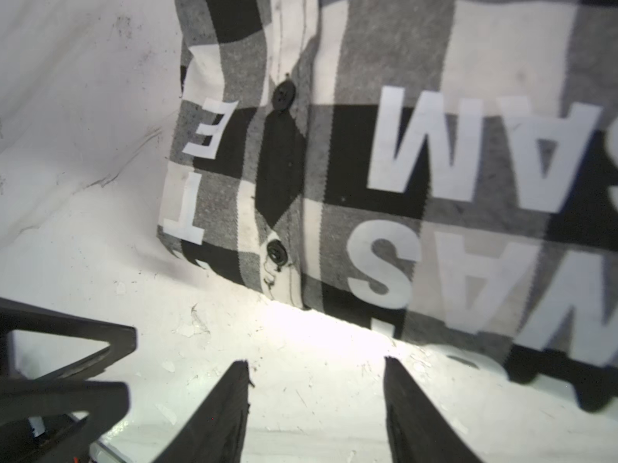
1. Work out how far the point at [174, 329] is from the point at [13, 169]. In cm, please.
29 centimetres.
2. The point at [13, 169] or the point at [151, 318], farther from camera?
The point at [13, 169].
3. I'm wondering how far the point at [462, 397] is from the point at [167, 321]. In cm, please.
23 centimetres.
4. Report the point-to-point distance between the point at [516, 69] and the point at [151, 318]. In cm, please.
30 centimetres.
